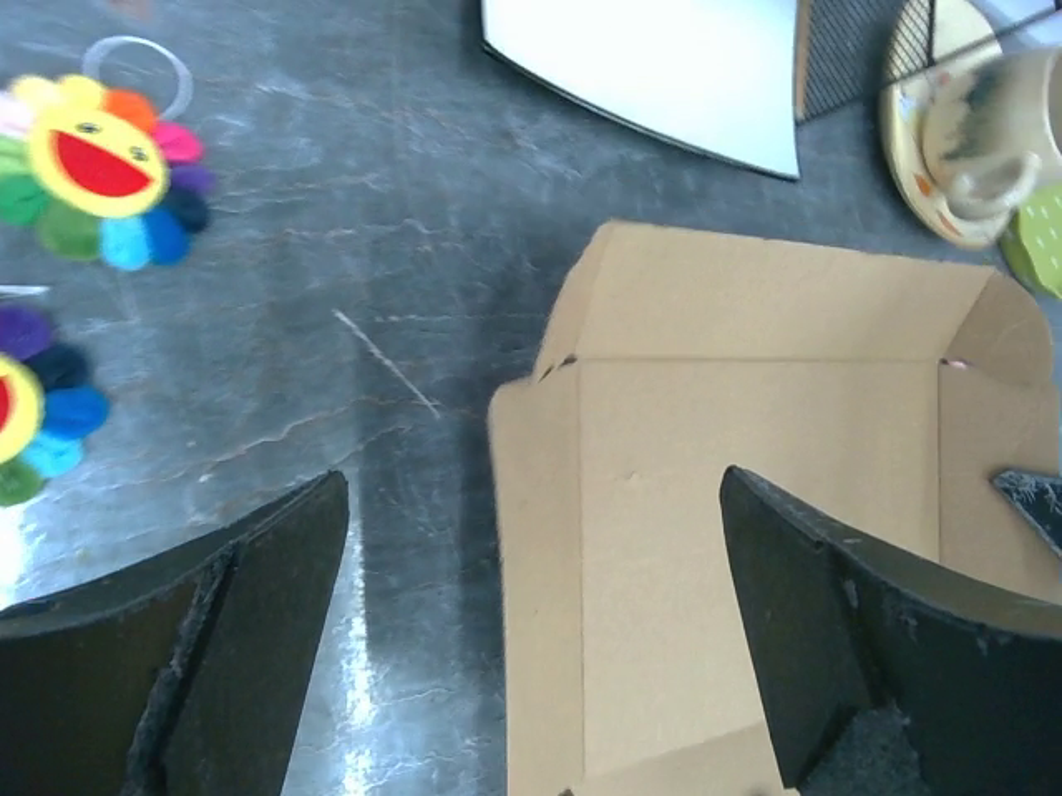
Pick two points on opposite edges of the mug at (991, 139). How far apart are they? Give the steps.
Physical size ~ 11.2 cm
Endpoints: (991, 62), (991, 218)
Size in pixels = 218 - 62 = 156 px
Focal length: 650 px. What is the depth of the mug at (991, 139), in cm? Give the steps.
Depth = focal length * physical size / size in pixels = 650 * 11.2 / 156 = 46.7 cm
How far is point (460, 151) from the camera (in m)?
0.315
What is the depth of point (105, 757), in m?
0.069
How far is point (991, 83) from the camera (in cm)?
44.9
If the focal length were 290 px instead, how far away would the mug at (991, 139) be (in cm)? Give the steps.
Depth = focal length * physical size / size in pixels = 290 * 11.2 / 156 = 20.8 cm
